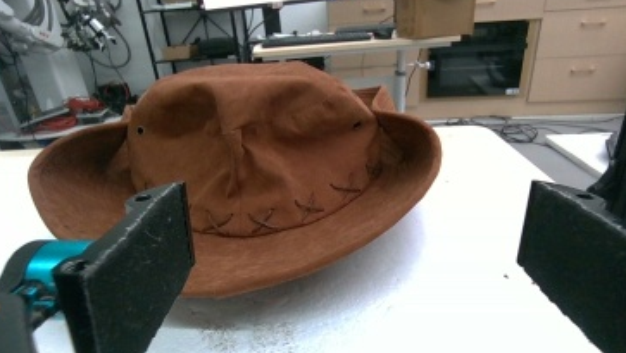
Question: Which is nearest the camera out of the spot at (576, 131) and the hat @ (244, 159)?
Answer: The hat @ (244, 159).

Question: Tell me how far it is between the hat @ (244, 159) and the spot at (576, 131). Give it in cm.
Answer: About 269.7 cm.

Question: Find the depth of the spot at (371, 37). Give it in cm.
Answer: About 160.1 cm.

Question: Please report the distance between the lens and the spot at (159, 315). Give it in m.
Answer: About 0.079 m.

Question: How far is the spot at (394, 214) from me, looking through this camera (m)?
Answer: About 0.208 m.

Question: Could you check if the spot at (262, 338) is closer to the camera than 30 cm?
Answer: Yep.

